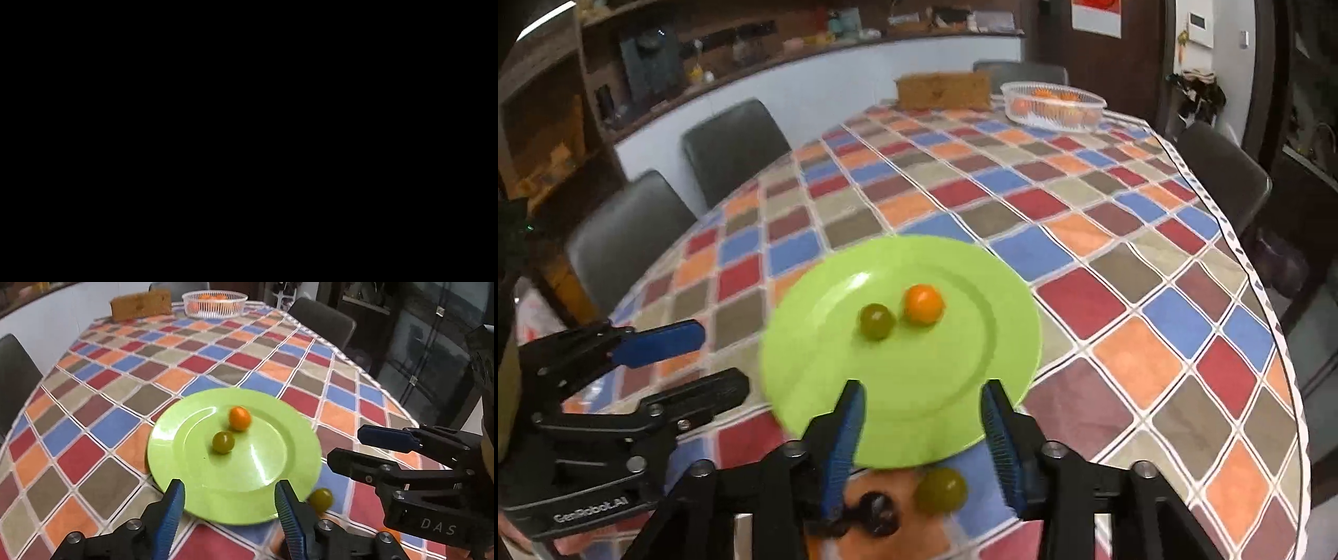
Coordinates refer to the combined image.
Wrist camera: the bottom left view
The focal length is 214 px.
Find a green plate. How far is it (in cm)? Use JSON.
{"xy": [266, 472], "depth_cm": 25.2}
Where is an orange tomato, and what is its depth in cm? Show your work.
Location: (239, 418)
Endpoints: (239, 406), (239, 431)
Span in the image = 431 - 406 = 25 px
Real span ≈ 3.5 cm
Depth = focal length × real span / span in the image = 214 × 3.5 / 25 = 30.0 cm
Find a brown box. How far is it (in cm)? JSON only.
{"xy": [141, 305], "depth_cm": 69.3}
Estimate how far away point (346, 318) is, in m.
0.559
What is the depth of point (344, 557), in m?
0.059
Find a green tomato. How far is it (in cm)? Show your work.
Location: (223, 442)
Endpoints: (223, 431), (223, 455)
Span in the image = 455 - 431 = 24 px
Real span ≈ 2.9 cm
Depth = focal length × real span / span in the image = 214 × 2.9 / 24 = 25.9 cm
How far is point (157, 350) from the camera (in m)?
0.488
